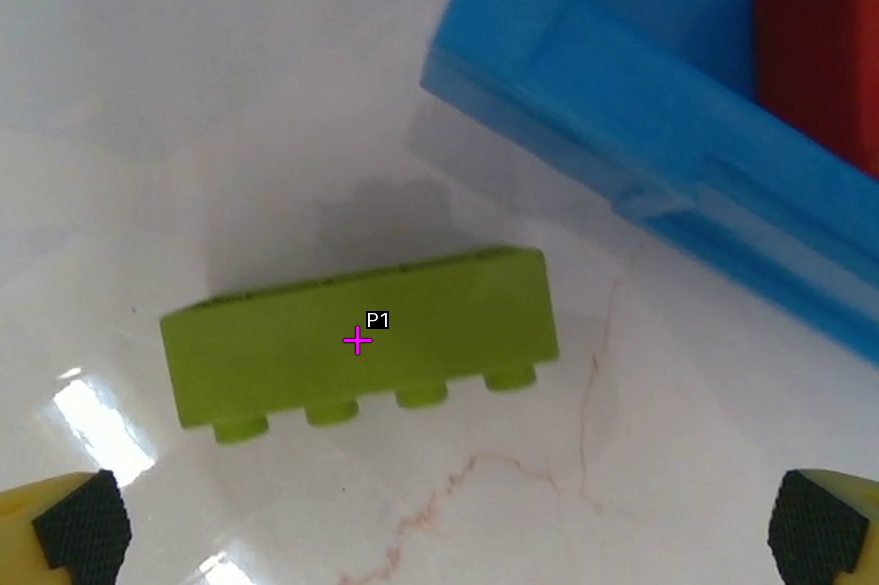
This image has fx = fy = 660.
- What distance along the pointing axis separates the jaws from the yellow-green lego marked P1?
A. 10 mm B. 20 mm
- B. 20 mm
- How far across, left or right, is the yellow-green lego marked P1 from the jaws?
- left by 14 mm
